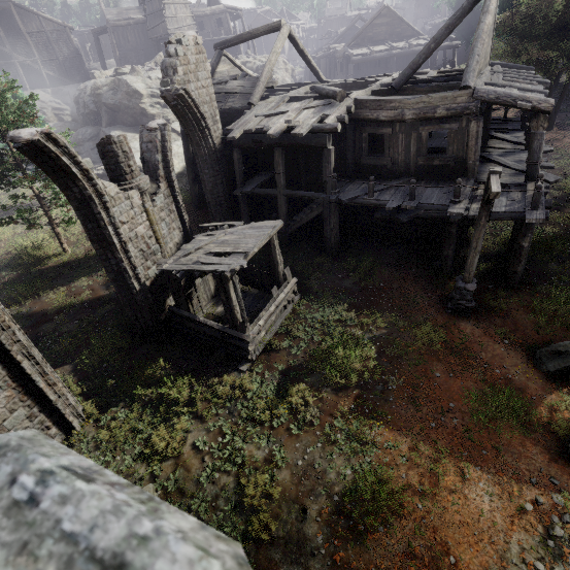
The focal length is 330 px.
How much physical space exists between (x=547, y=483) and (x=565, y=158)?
73.5 ft

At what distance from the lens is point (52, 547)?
1.64ft

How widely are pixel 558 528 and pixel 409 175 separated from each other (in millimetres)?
12093

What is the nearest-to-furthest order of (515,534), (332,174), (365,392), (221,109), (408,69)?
(515,534) → (365,392) → (332,174) → (408,69) → (221,109)

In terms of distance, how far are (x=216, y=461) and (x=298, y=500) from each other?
7.24 feet

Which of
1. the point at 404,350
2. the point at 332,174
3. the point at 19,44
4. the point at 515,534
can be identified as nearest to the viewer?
the point at 515,534

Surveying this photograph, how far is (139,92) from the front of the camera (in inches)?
1065

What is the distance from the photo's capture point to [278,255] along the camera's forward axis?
1151 cm

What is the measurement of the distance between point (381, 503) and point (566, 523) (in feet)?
11.5

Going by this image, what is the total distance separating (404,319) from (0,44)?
181 feet

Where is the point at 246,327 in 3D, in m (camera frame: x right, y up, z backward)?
(-1.17, -1.31, -10.01)

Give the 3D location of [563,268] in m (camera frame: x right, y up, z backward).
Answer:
(10.61, 0.60, -12.82)

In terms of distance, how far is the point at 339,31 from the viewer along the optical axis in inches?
2079

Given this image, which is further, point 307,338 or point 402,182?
point 402,182

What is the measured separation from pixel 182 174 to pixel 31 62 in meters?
32.6

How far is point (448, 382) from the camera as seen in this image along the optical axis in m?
9.36

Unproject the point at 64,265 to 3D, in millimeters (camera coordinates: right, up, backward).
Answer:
(-11435, 985, -16919)

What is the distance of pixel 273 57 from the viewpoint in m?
16.8

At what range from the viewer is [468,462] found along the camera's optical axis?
7.61 meters

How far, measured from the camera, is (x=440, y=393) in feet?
29.9

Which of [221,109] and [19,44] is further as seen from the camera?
[19,44]

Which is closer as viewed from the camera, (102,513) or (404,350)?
(102,513)

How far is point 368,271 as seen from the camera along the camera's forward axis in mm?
13905
